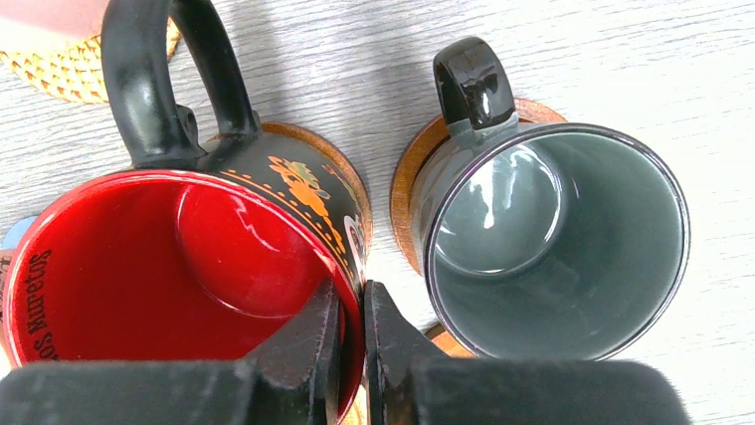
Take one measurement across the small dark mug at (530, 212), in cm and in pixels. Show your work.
Actual span ≈ 8.2 cm
Edges: (452, 334), (587, 125)
Span in pixels = √((587 - 452)² + (334 - 125)²) = 249 px
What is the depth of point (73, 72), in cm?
21.6
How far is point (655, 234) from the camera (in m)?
0.152
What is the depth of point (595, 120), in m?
0.225
